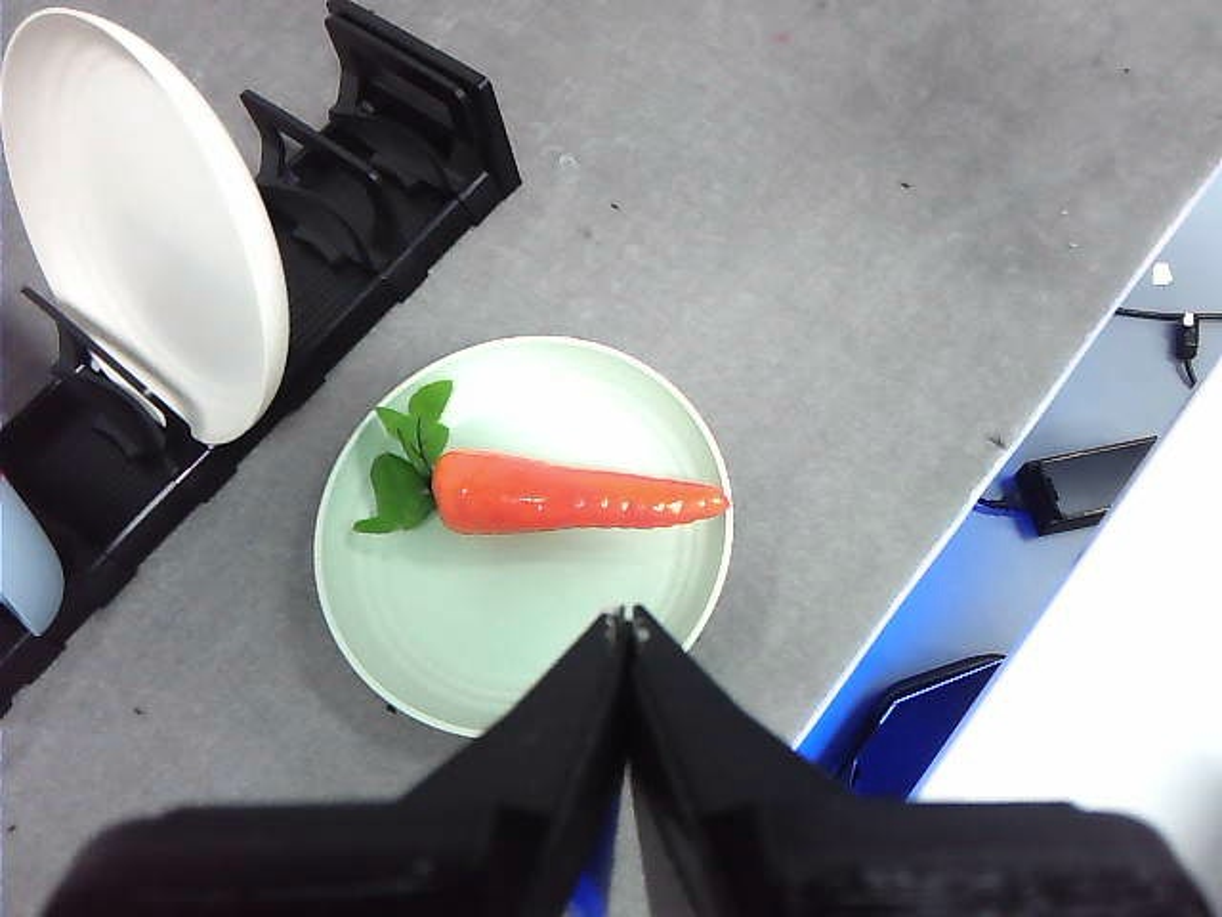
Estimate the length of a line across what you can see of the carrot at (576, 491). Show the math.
Actual size ≈ 13.5 cm
Edges: (432, 491), (722, 491)
Size in pixels = 722 - 432 = 290 px
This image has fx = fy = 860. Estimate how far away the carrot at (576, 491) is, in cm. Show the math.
Distance = focal length * actual size / size in pixels = 860 * 13.5 / 290 = 40.0 cm
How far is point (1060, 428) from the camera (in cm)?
121.5
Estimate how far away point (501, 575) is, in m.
0.428
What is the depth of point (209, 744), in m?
0.413
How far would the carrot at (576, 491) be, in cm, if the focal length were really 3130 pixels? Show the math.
Distance = focal length * actual size / size in pixels = 3130 * 13.5 / 290 = 145.7 cm
